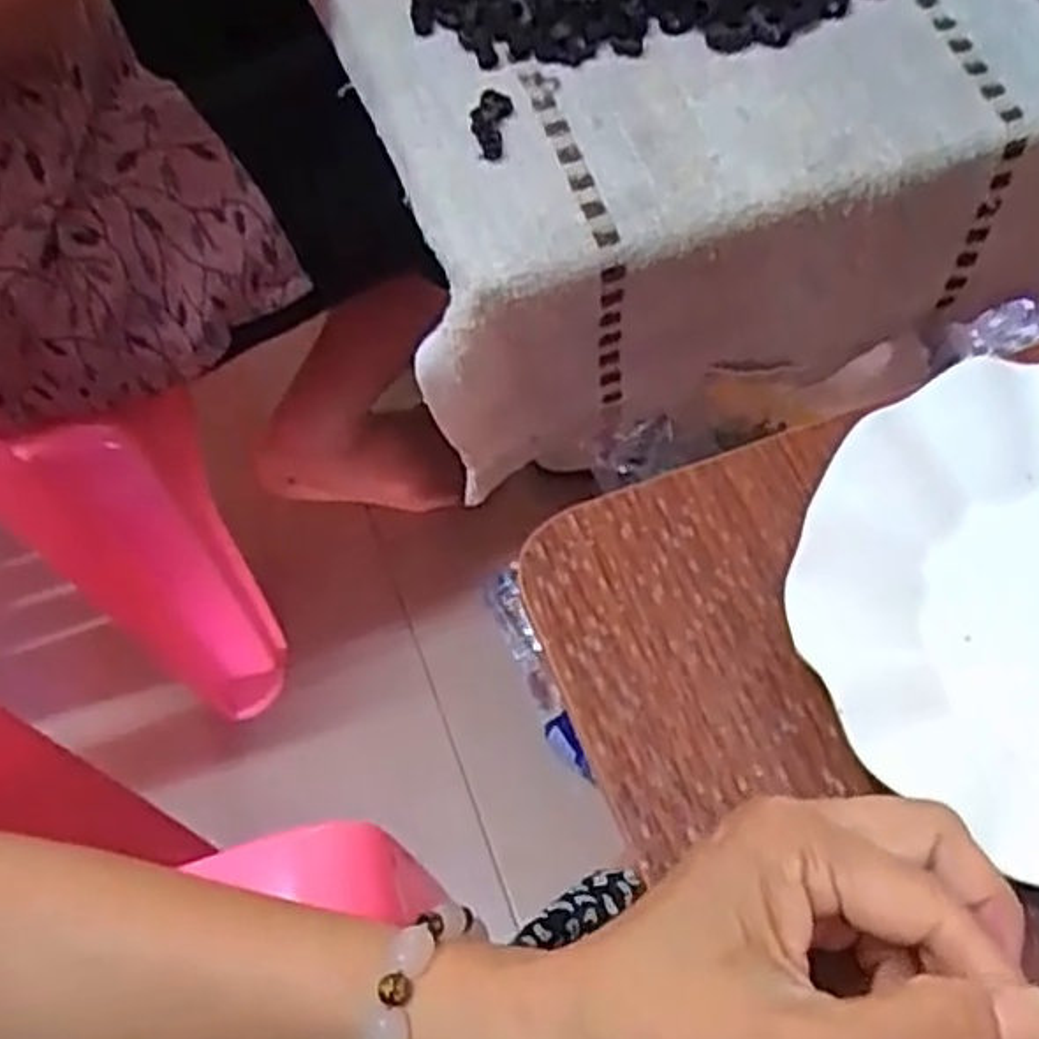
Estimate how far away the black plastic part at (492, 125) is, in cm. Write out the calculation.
Opposite edges: (499, 91), (483, 159)
Actual size ≈ 3.2 cm
Apparent size = √((499 − 483)² + (159 − 91)²) = 70 px
Focal length ≈ 1060 px
Depth = focal length × actual size ÷ apparent size = 1060 × 3.2 ÷ 70 = 48.5 cm
